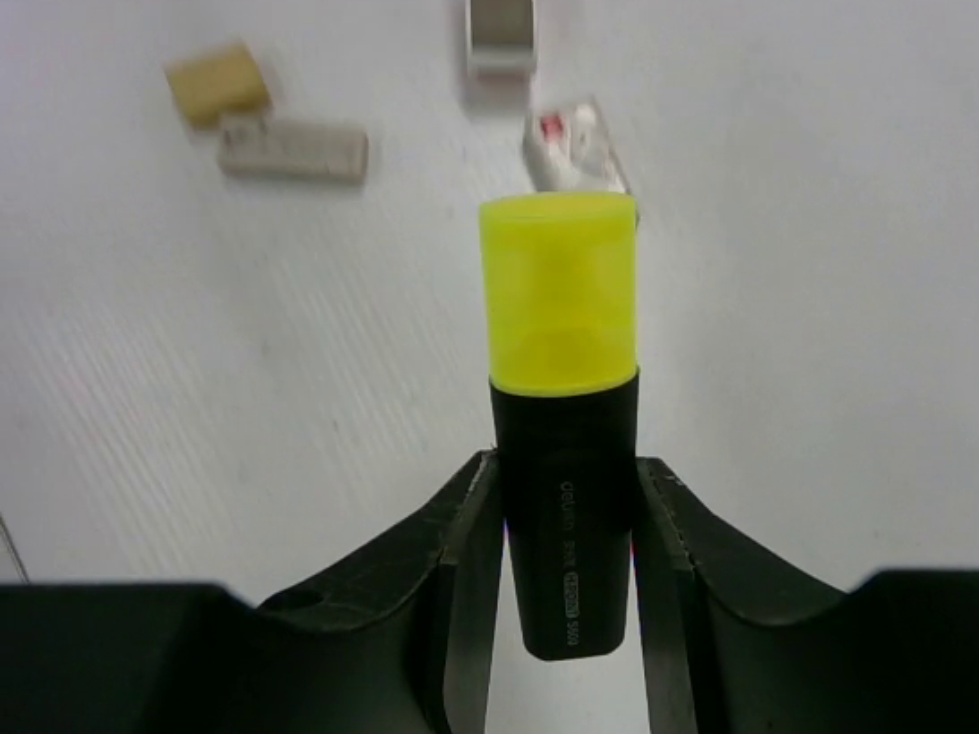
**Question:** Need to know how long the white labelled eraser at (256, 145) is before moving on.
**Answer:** Approximately 0.054 m.

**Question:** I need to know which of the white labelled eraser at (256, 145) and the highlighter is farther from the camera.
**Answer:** That would be the white labelled eraser.

